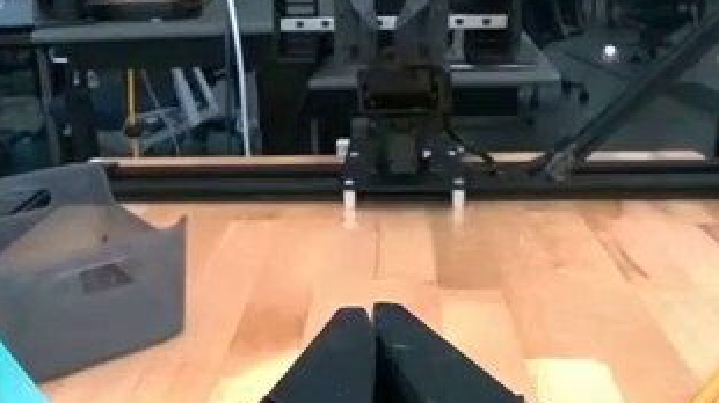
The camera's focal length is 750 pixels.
Which has the larger distance to the camera, point (91,288) or point (309,165)?
(A) point (91,288)
(B) point (309,165)
(B) point (309,165)
Point (100,15) farther than point (80,235) by?
(A) 2268 mm
(B) 933 mm
(C) 1455 mm
(D) 599 mm
(D) 599 mm
Depth of point (504,248) from the viewer?
(A) 192 mm
(B) 288 mm
(C) 646 mm
(D) 431 mm
(C) 646 mm
In terms of distance to the camera, which is greater: point (5,288) or point (267,15)?
(A) point (267,15)
(B) point (5,288)
(A) point (267,15)
